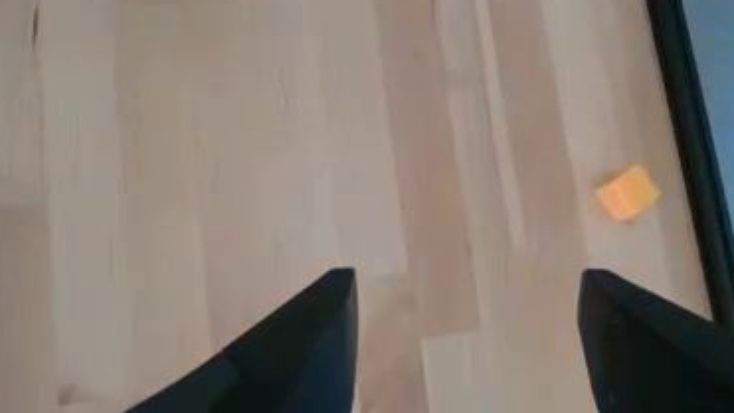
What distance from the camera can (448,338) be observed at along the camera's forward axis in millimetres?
460

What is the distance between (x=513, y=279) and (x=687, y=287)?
152 millimetres

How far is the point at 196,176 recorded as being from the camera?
446mm

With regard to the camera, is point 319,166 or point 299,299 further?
point 319,166

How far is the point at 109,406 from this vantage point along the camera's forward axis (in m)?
0.411

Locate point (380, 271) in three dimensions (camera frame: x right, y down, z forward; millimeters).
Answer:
(11, 47, 459)

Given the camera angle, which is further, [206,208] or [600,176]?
[600,176]

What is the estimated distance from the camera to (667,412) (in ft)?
0.249

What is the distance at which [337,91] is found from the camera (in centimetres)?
47.6

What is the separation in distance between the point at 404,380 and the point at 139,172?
0.233 m

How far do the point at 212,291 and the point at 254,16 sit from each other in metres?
0.203

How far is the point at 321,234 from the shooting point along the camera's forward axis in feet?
1.496

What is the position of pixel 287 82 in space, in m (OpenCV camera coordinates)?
(-0.057, -0.092, 0.471)

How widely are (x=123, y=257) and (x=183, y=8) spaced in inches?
7.21

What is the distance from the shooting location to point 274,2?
479 millimetres

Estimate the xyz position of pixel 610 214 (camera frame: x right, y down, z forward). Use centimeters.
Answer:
(19.6, 0.6, 50.2)

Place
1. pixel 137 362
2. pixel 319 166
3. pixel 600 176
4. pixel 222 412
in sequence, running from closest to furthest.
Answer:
pixel 222 412, pixel 137 362, pixel 319 166, pixel 600 176

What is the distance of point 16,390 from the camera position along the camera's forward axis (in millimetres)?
403

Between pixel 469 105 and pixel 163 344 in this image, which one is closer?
pixel 163 344

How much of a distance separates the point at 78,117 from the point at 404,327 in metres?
0.267

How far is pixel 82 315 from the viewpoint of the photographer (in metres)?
0.417

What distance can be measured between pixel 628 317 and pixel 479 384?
0.393 m

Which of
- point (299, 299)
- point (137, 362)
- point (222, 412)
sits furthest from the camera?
point (137, 362)
